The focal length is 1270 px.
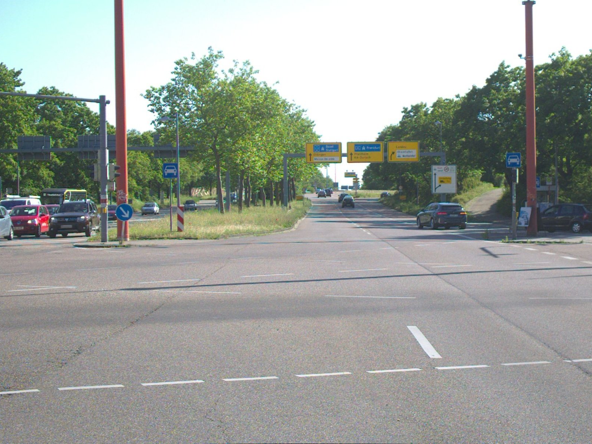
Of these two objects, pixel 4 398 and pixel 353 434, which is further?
pixel 4 398

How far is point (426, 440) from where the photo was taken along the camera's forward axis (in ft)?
27.1

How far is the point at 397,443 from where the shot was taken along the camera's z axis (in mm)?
8288

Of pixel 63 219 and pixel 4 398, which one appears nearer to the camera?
pixel 4 398

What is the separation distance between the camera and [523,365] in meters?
12.2

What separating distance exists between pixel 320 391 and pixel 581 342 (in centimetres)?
461

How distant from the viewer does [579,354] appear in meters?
13.1

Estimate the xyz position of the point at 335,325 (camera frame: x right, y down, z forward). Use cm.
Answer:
(49, 127, 1567)

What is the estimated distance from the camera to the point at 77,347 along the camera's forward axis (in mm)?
13440

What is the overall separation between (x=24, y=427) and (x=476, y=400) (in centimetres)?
351

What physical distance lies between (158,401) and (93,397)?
668 millimetres

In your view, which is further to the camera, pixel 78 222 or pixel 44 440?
pixel 78 222

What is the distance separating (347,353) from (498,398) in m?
2.92

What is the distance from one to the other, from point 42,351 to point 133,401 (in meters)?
3.46

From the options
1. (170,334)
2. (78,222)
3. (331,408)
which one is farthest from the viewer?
(78,222)

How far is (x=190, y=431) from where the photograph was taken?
28.2 ft

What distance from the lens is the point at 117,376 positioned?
11.4m

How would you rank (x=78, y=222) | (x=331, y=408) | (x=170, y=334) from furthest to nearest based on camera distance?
(x=78, y=222) → (x=170, y=334) → (x=331, y=408)

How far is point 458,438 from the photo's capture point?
8.38m

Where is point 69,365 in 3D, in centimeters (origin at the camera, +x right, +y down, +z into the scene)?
(-216, 135, 1206)

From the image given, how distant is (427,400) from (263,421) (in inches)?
61.5

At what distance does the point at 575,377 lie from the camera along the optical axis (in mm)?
11381

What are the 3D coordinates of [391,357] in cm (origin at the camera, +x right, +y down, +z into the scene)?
(94, 134, 1257)
